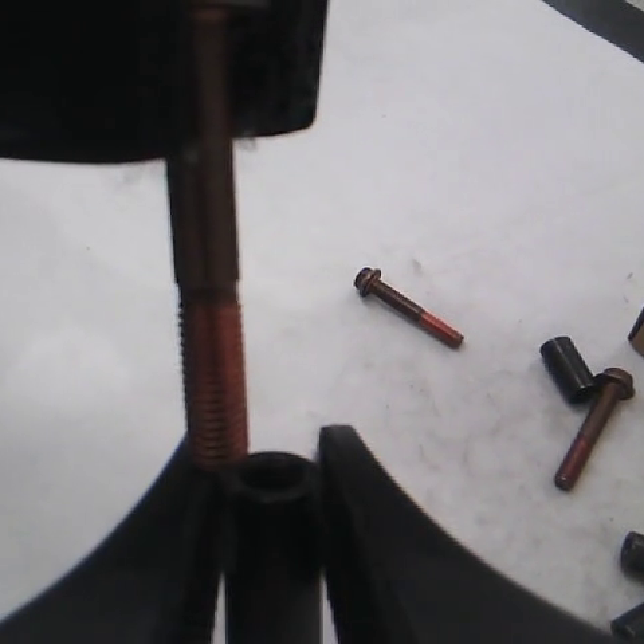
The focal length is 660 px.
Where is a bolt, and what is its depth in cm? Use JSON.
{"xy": [616, 381], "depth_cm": 35.5}
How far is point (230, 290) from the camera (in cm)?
9.6
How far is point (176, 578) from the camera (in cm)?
7.2
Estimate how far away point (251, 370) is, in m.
0.391
